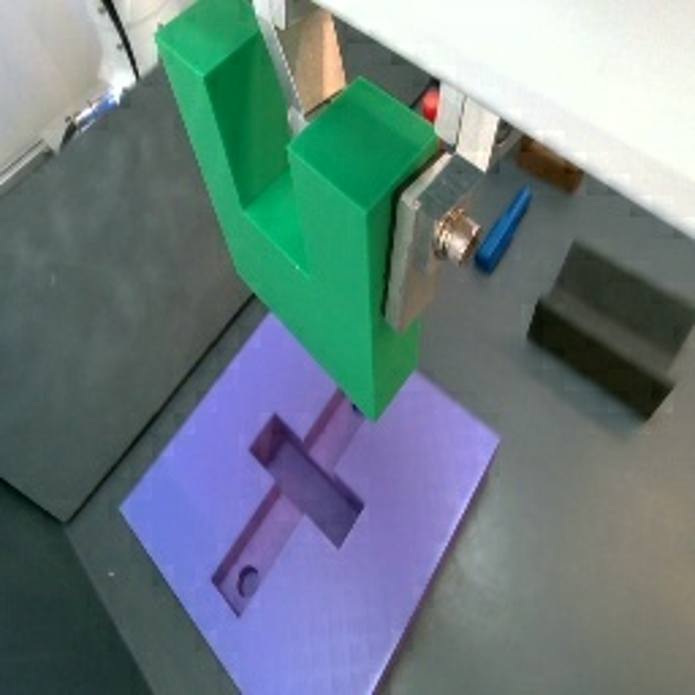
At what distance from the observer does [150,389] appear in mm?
451

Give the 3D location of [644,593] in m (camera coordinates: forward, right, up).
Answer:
(0.330, 0.240, -0.143)

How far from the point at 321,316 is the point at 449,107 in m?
0.085

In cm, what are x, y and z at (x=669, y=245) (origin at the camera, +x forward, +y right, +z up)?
(46.1, 36.1, 8.6)

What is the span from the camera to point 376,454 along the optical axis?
1.152 ft

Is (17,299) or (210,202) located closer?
(17,299)

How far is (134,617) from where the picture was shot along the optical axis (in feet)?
1.228

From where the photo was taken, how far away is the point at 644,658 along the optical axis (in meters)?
0.313

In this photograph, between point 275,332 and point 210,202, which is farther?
point 210,202

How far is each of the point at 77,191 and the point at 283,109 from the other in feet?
1.116

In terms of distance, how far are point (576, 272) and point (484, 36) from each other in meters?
0.430

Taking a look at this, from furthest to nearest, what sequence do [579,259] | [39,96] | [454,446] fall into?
1. [39,96]
2. [579,259]
3. [454,446]

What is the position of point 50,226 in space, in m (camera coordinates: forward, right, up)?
(0.405, -0.278, 0.089)

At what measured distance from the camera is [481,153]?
0.343 feet

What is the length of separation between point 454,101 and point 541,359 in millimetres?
371

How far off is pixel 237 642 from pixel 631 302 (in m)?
0.423

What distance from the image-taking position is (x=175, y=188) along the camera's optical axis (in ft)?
1.503

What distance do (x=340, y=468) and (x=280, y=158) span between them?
0.216 m

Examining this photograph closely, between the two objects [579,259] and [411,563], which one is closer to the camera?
[411,563]

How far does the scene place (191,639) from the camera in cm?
36.0

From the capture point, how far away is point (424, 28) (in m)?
0.076

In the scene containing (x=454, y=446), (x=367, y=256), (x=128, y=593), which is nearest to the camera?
(x=367, y=256)

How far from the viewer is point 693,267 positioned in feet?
1.462
